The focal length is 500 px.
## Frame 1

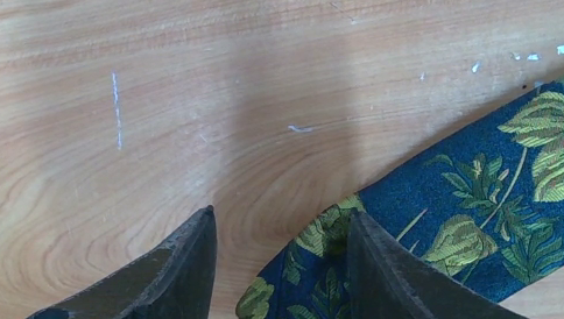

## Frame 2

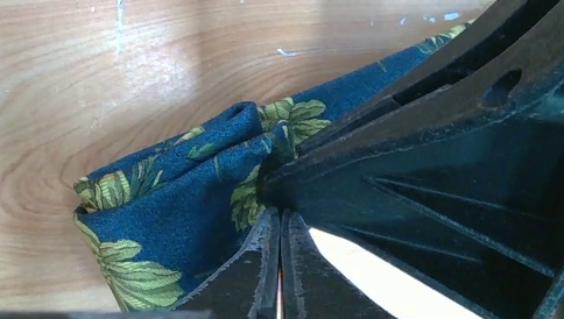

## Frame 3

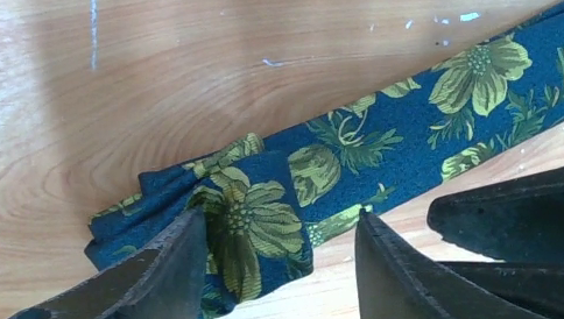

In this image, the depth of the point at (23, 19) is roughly 138 mm.
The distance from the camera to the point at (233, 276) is 146 mm.
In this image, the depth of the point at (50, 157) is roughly 152 mm.
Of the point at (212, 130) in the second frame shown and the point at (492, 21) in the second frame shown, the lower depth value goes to the point at (492, 21) in the second frame shown.
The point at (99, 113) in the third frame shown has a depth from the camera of 153 mm.
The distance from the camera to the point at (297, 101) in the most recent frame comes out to 174 mm.
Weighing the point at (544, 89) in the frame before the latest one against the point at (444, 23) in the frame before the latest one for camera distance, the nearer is the point at (544, 89) in the frame before the latest one.
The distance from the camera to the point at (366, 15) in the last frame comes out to 173 mm.
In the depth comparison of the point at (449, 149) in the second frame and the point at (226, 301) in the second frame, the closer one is the point at (226, 301) in the second frame.
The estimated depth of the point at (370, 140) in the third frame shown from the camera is 173 mm.
